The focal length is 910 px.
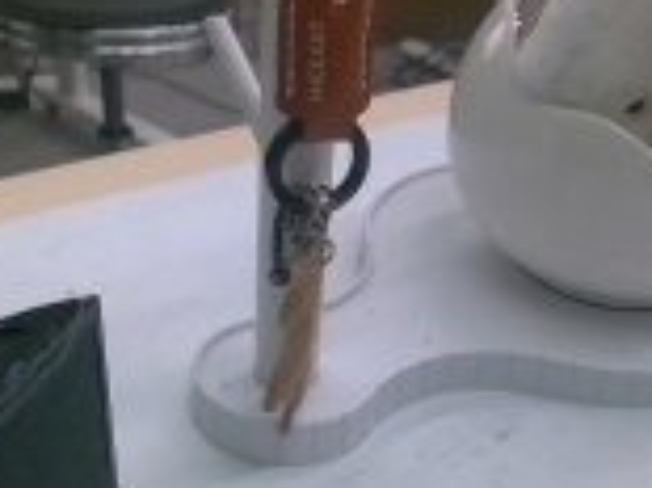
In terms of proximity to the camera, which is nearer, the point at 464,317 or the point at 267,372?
the point at 267,372

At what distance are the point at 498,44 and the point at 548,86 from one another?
0.031 m

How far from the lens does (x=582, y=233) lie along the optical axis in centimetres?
29.5

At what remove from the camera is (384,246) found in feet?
1.175

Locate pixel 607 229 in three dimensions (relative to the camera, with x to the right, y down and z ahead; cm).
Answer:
(9.0, -0.4, 29.0)

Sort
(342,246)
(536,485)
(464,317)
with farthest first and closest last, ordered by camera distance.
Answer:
(342,246) → (464,317) → (536,485)

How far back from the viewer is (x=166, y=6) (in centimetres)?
107.4

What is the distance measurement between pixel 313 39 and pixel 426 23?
235.5cm

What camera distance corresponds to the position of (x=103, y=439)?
99mm

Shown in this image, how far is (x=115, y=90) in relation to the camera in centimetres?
124.4

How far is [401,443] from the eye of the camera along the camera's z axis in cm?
27.7

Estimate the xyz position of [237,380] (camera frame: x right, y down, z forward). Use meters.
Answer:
(-0.027, 0.042, 0.275)

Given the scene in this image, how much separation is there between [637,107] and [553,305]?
0.253 ft

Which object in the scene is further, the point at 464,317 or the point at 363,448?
the point at 464,317

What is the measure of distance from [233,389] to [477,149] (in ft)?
0.379

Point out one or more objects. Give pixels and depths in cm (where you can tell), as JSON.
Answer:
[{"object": "hanging keyring", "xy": [309, 237]}, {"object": "white stand", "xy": [641, 363], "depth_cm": 30.0}]

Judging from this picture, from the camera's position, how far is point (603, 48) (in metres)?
0.274

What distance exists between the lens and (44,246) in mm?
365
